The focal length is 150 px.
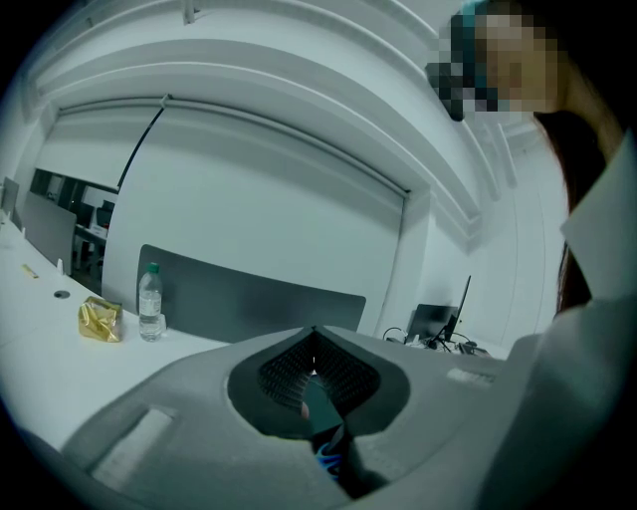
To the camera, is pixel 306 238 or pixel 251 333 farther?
pixel 306 238

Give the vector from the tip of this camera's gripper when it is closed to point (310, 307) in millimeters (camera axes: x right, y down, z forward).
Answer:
(-35, 135, 397)

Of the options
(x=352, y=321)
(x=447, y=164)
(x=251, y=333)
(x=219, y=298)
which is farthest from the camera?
(x=447, y=164)

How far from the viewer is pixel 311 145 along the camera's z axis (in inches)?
30.36

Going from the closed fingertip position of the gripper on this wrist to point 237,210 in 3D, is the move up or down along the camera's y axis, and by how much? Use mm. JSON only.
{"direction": "up", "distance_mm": 259}

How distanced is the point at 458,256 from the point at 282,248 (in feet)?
5.29

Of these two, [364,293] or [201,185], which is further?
[364,293]

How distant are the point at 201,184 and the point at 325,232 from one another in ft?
2.26

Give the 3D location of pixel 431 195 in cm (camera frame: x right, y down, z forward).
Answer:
(80.1, -40.8, 87.4)

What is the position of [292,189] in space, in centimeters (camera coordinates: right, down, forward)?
(-13.5, -33.4, 74.5)

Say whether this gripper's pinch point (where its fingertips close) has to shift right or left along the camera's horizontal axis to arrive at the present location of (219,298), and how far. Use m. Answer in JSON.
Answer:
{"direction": "left", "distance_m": 0.310}

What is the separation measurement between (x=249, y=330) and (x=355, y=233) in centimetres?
74.1

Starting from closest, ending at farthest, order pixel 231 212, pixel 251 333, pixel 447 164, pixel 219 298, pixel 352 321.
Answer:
1. pixel 219 298
2. pixel 251 333
3. pixel 352 321
4. pixel 231 212
5. pixel 447 164

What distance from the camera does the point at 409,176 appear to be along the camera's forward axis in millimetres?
875

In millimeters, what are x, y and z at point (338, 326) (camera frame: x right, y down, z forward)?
(82, 286, 551)

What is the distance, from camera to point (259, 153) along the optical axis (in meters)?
0.68

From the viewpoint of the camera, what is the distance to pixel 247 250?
26.85 inches

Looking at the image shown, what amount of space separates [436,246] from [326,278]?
34.89 inches

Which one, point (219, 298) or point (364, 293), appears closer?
point (219, 298)

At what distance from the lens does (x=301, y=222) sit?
2.522ft

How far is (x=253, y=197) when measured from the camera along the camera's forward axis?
679mm

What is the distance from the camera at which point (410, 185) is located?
3.142 feet

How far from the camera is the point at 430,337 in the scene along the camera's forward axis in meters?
0.87

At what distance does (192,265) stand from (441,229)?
1.51 meters

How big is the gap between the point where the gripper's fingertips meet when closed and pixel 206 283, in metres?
0.44

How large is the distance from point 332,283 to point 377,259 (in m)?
0.36

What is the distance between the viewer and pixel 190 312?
37.2 centimetres
